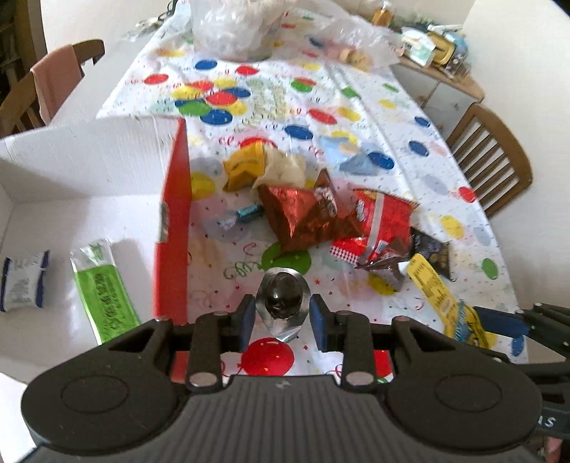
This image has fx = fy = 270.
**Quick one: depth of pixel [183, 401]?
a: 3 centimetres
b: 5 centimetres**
b

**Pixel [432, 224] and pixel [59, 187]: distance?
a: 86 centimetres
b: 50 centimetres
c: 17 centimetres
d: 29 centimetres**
b

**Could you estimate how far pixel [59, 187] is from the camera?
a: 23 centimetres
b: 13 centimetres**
a

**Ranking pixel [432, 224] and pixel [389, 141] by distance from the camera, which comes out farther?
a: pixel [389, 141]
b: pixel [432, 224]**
a

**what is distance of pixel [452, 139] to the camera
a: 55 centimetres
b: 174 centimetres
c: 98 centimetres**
c

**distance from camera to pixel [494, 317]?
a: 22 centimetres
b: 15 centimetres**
b

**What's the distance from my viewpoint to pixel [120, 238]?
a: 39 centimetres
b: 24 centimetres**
b

